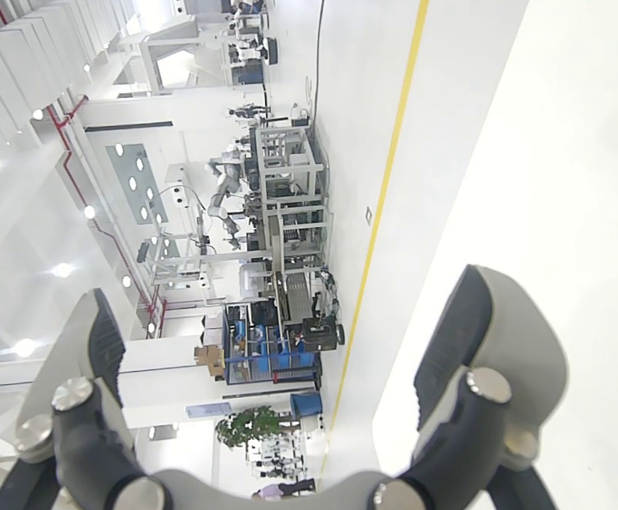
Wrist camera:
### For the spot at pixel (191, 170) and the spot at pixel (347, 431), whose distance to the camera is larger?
The spot at pixel (191, 170)

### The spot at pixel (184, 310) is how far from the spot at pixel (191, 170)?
~2.85 metres

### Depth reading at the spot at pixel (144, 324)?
~6.90 metres

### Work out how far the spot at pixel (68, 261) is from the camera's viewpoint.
~5.20 metres

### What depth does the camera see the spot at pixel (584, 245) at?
~0.27 metres

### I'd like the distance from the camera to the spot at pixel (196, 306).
~6.96 metres

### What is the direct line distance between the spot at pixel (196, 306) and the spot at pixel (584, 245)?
~7.25 metres

